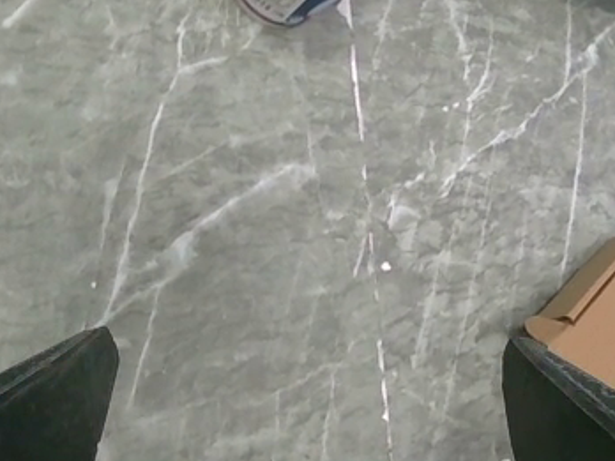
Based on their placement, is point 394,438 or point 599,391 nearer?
point 599,391

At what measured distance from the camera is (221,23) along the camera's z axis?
1.265ft

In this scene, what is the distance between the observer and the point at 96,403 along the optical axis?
140 mm

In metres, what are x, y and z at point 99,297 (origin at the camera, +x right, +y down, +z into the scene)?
(-0.095, 0.031, 0.320)

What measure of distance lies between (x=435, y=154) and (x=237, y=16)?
0.484 ft

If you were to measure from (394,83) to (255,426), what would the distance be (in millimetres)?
227

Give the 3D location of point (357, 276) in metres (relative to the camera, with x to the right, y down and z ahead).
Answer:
(0.029, 0.026, 0.390)

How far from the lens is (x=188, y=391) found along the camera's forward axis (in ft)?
1.08

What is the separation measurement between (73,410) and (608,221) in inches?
18.53

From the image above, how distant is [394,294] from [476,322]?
0.06 meters

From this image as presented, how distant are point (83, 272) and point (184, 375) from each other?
0.07m

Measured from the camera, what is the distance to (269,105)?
38.8 centimetres

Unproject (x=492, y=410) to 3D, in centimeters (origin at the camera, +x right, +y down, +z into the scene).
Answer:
(11.4, 11.1, 41.6)

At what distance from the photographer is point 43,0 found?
13.39 inches

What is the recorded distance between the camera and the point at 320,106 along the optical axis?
0.41 m

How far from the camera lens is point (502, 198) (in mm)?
461

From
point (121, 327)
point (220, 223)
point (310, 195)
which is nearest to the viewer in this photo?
point (121, 327)

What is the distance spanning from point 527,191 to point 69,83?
302 mm

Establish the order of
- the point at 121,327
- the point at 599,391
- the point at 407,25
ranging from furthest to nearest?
the point at 407,25 > the point at 121,327 > the point at 599,391

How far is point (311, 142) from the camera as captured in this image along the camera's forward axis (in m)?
0.40

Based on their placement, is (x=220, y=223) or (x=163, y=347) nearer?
(x=163, y=347)

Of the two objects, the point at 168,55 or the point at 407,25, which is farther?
the point at 407,25

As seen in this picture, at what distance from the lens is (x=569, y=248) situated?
483 millimetres
